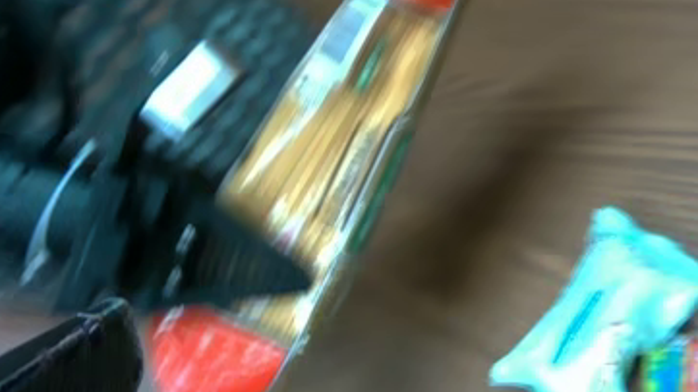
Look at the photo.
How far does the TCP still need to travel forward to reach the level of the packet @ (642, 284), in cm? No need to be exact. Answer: approximately 20 centimetres
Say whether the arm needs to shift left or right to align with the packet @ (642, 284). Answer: right
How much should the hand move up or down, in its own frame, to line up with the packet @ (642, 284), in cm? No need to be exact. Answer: down: 16 centimetres
